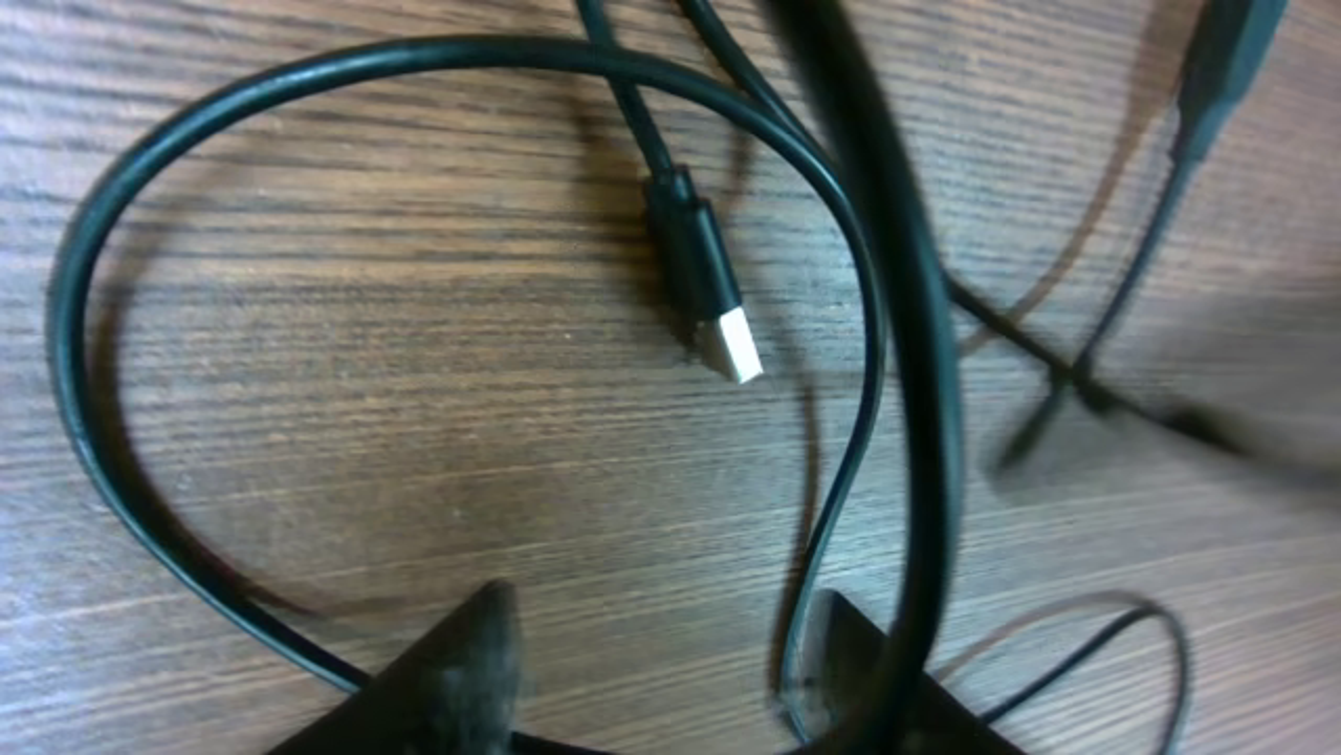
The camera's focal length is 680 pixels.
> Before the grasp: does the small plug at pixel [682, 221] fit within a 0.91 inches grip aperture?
Yes
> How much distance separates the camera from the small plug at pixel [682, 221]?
4.1 inches
